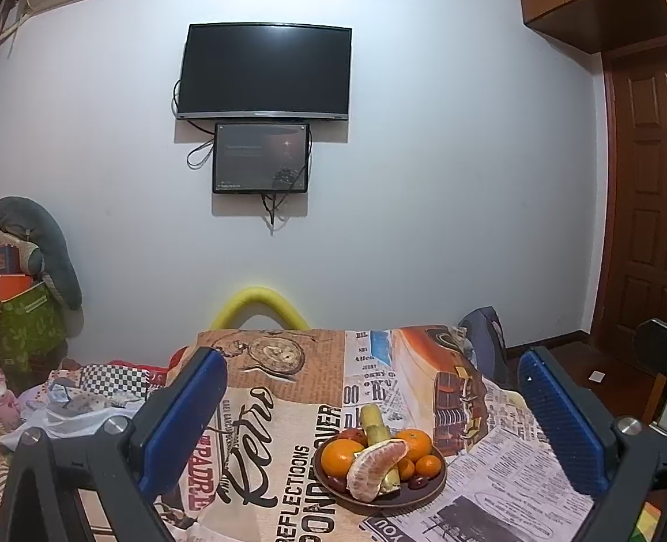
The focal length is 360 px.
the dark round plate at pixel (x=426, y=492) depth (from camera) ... 0.40 m
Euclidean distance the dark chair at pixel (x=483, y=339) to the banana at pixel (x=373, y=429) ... 1.27 m
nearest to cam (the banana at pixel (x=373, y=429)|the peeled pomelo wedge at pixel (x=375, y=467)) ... the peeled pomelo wedge
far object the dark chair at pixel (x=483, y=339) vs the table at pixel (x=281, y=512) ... the dark chair
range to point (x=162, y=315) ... 1.48 m
